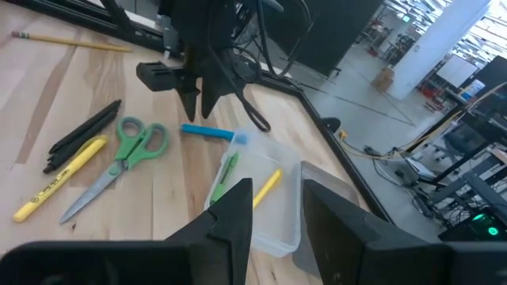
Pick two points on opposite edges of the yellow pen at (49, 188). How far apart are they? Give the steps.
Physical span ≈ 13.4 cm
Edge pixels: (17, 221), (103, 135)
Span in the image = sqrt((103 - 17)^2 + (221 - 135)^2) = 122 px
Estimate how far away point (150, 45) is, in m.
0.60
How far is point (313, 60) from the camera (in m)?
4.33
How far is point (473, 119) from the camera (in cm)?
265.4
